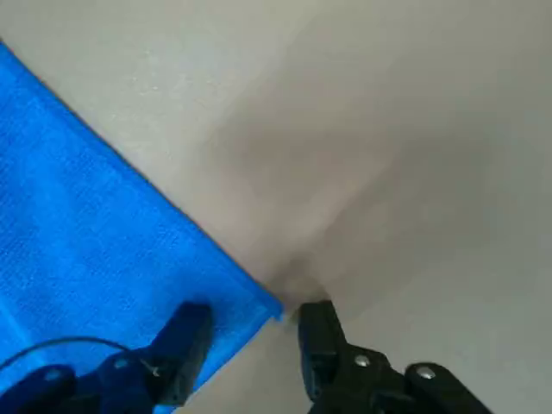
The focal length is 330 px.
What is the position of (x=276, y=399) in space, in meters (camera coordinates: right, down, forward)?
(-0.001, 0.103, 0.180)

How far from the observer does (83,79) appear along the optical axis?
0.136 m

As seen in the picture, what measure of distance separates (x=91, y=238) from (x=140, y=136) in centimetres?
5.3

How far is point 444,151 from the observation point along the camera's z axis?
145mm

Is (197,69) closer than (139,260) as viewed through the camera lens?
Yes

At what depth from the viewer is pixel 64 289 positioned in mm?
158

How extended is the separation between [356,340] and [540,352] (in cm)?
9.8

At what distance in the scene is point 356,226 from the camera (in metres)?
0.154

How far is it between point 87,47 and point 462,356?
9.00 inches

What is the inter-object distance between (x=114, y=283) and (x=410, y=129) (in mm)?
153

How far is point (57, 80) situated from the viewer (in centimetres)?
13.6

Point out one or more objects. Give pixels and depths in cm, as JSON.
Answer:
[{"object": "blue cloth", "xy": [85, 242], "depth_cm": 15.3}]

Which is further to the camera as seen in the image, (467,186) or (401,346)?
(401,346)

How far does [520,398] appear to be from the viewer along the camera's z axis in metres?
0.183

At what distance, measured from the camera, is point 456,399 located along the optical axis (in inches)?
3.29

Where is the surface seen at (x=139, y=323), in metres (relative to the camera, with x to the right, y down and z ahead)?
(-0.069, 0.056, 0.164)

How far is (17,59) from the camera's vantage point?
0.133 metres
